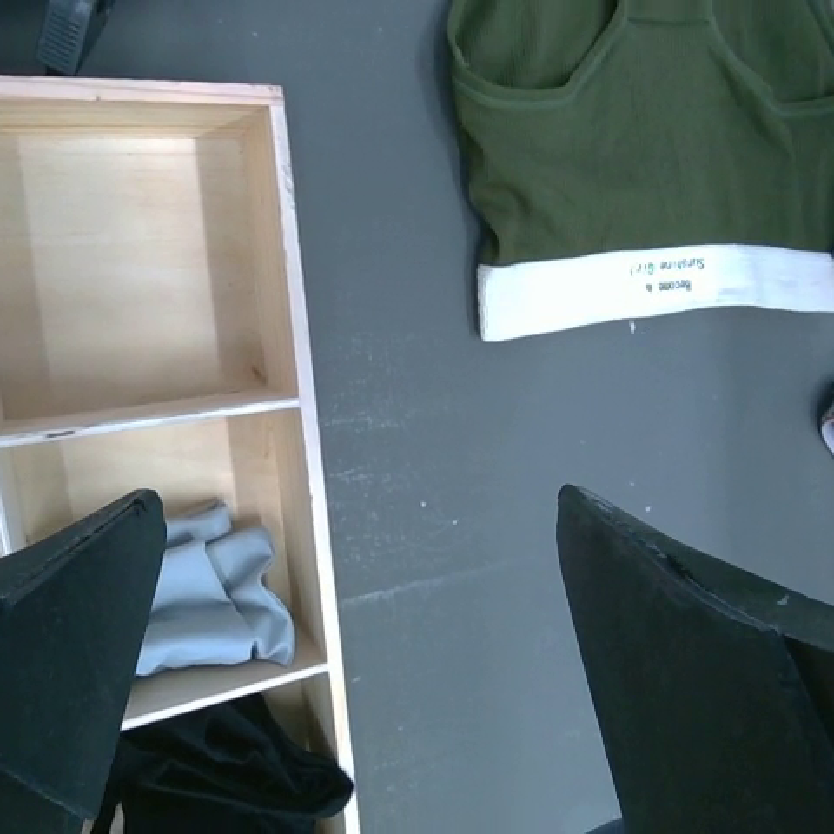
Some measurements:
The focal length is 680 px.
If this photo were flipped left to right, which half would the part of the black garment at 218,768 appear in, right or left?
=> right
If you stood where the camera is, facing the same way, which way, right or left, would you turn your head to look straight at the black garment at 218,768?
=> left
